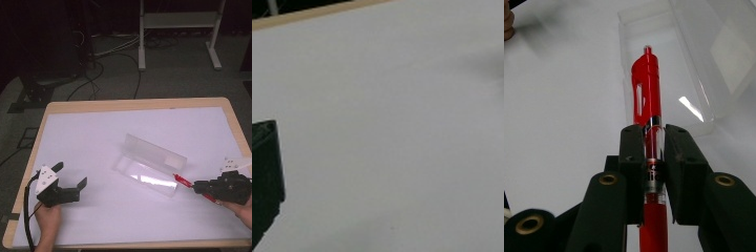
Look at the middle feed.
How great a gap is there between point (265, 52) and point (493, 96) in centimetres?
21.7

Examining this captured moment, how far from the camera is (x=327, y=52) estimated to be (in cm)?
33.6

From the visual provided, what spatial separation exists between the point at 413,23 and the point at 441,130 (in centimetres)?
19.0

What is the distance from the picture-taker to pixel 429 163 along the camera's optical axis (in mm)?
207

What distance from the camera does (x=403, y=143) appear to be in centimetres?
22.3

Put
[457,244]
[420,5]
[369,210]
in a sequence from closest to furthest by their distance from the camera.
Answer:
1. [457,244]
2. [369,210]
3. [420,5]

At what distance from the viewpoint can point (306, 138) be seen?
236mm

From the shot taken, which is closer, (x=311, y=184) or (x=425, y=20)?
(x=311, y=184)

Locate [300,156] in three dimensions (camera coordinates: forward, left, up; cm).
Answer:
(22.3, 4.6, -1.8)

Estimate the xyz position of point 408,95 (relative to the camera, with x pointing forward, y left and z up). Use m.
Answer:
(0.267, -0.024, 0.024)

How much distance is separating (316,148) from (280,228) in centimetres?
5.9

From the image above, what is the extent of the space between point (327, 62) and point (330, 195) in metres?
0.158

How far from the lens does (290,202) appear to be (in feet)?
0.640

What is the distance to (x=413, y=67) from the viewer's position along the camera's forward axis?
0.986ft

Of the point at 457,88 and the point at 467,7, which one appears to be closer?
the point at 457,88

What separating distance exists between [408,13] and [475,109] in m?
0.203

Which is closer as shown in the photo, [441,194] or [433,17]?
[441,194]

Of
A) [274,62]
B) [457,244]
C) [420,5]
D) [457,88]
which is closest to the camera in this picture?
[457,244]

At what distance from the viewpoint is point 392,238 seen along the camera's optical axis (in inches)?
6.69

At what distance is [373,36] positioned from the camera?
1.176 feet

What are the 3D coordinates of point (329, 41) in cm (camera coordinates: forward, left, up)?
(35.6, 4.7, 8.4)

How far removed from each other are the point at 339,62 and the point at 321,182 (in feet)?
0.474

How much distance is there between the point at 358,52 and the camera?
0.331 metres
